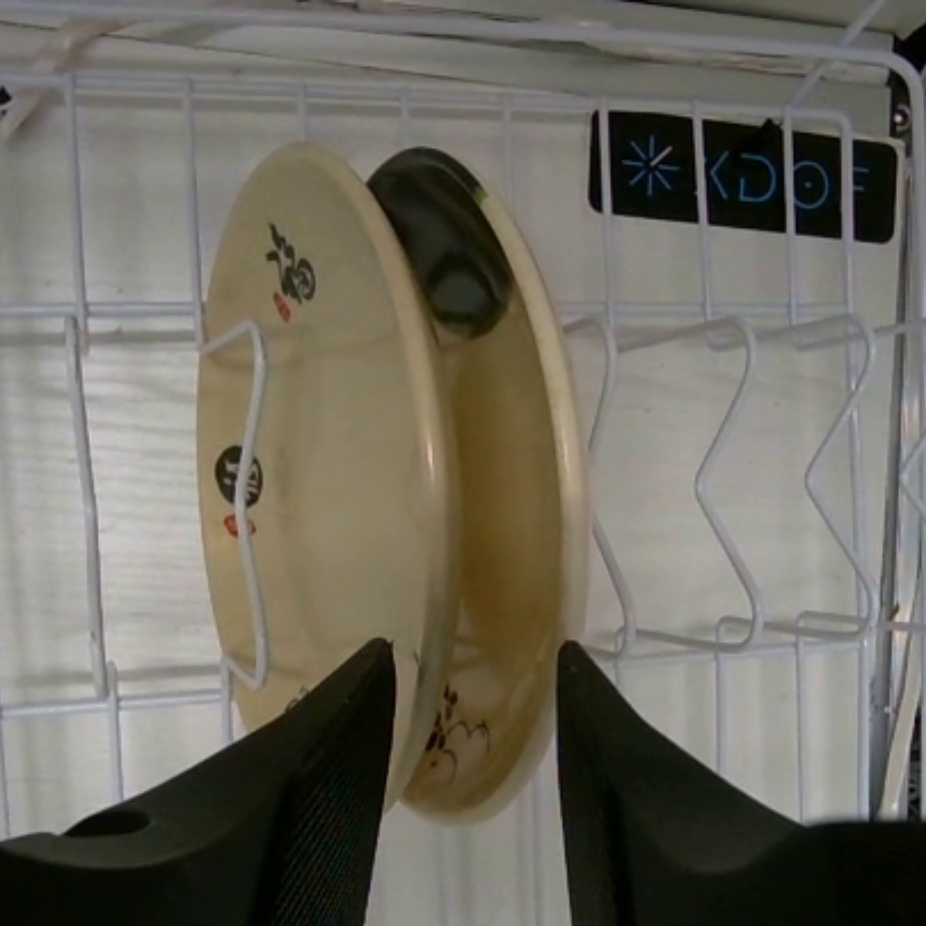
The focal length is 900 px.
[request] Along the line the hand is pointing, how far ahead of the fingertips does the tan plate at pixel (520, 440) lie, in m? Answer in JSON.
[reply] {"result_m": 0.038}
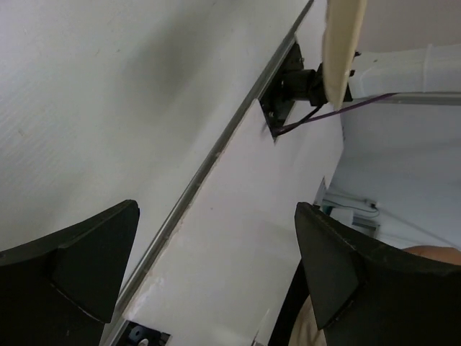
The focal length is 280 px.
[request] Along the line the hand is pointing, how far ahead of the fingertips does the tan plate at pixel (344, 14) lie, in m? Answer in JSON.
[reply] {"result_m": 0.069}
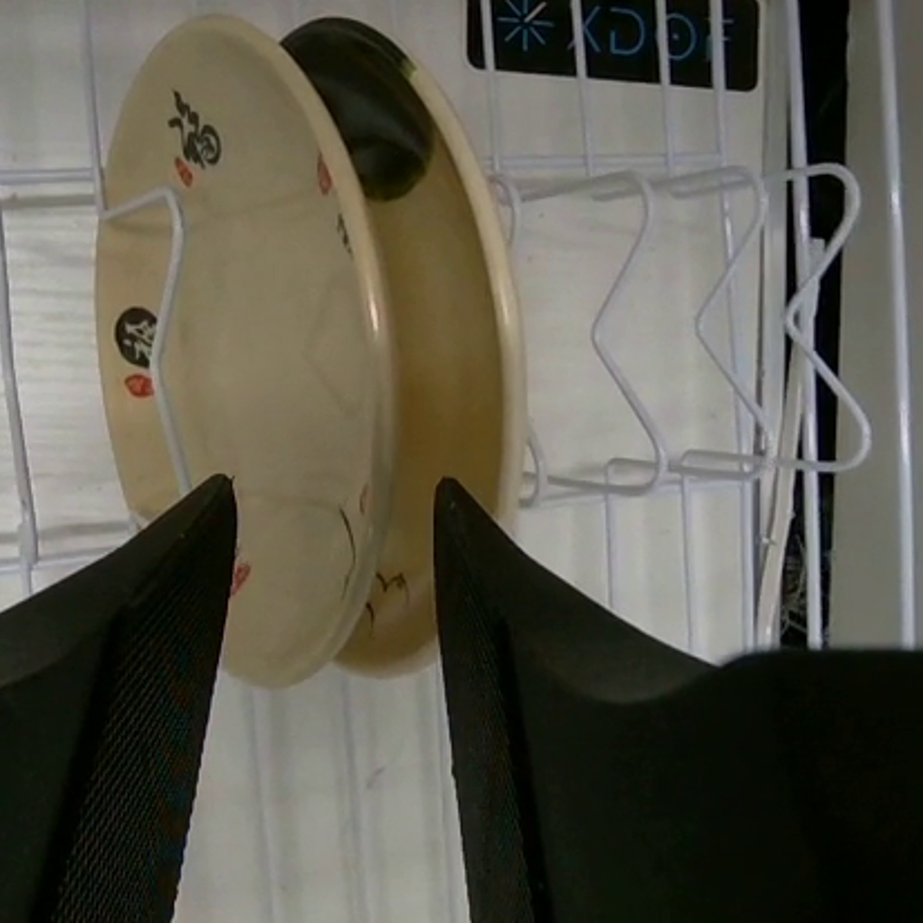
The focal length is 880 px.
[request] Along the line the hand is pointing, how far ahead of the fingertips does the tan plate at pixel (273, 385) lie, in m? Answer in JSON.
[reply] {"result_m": 0.044}
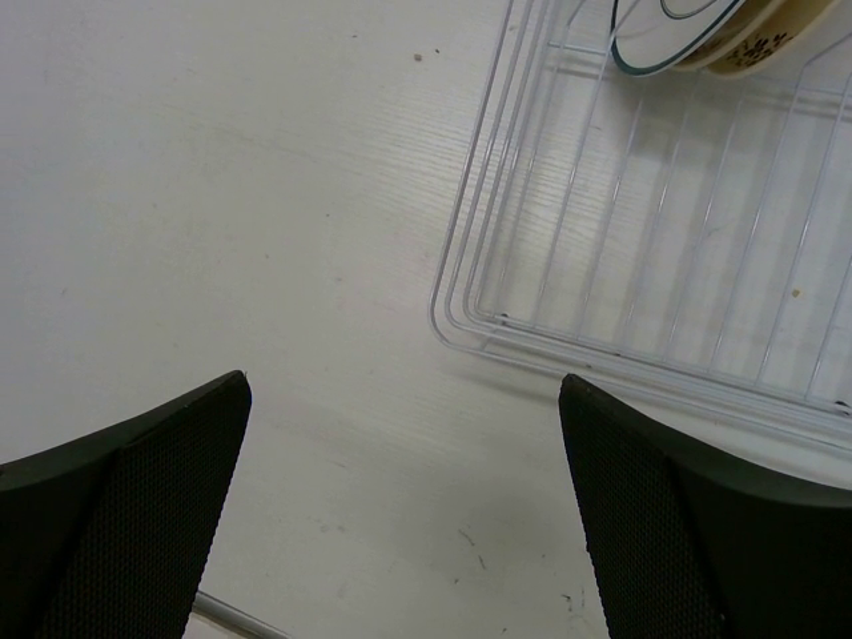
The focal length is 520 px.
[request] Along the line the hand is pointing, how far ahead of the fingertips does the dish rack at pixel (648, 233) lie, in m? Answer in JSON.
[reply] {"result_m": 0.205}
